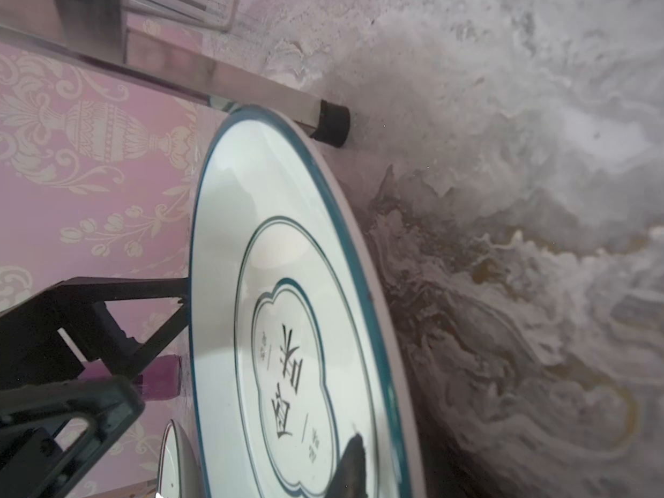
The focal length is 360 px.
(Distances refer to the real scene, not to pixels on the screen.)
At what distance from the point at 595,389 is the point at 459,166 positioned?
57 mm

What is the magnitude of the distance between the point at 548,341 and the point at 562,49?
0.056 metres

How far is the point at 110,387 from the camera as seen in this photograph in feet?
0.440

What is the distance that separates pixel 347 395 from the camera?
12.3 cm

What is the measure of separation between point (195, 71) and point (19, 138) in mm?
573

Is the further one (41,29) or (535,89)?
(41,29)

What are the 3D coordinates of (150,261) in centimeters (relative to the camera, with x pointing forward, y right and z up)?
(62.9, -28.1, -1.8)

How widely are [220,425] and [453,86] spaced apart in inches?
8.15

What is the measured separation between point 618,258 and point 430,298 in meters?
0.049

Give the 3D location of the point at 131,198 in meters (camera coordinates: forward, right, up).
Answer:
(0.614, -0.300, 0.073)

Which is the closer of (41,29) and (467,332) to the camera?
(467,332)

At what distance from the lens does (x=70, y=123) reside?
580mm

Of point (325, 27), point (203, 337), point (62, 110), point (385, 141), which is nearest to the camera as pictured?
point (385, 141)

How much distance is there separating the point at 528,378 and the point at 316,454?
0.330 ft

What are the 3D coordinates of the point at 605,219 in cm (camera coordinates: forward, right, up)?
(5.8, 5.0, 0.5)

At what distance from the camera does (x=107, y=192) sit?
60.2 centimetres

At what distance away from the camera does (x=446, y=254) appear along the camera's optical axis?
0.094 meters

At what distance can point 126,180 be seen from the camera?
0.611 meters

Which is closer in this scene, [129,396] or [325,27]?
[129,396]

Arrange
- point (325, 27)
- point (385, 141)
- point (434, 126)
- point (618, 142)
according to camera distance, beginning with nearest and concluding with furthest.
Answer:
1. point (618, 142)
2. point (434, 126)
3. point (385, 141)
4. point (325, 27)

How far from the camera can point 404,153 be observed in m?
0.114

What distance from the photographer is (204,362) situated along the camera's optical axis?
0.228m

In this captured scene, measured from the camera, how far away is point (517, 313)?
74 millimetres
